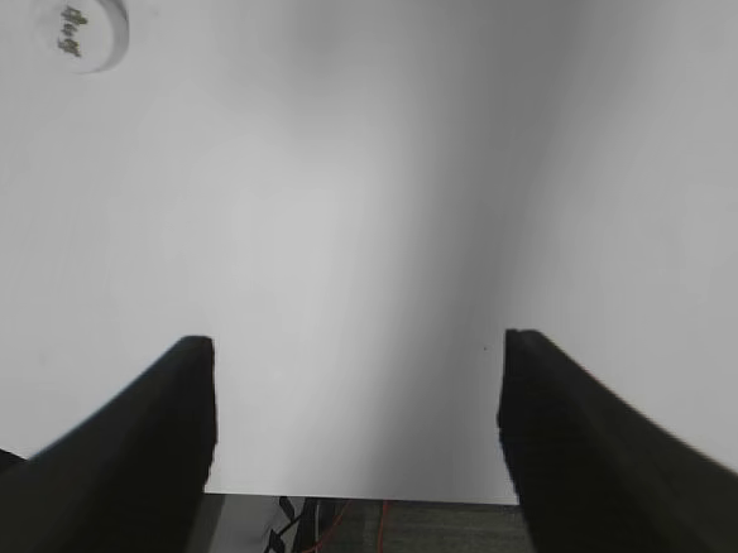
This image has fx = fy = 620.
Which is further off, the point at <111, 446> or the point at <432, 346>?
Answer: The point at <432, 346> is deeper.
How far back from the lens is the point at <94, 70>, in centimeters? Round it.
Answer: Estimated at 21 cm.
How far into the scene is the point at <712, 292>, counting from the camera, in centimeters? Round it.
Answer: Estimated at 24 cm.
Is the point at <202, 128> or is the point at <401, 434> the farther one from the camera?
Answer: The point at <401, 434> is the farther one.
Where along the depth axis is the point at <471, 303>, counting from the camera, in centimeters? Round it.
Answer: Around 25 cm.
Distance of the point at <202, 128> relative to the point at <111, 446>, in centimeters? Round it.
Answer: Looks like 16 cm.
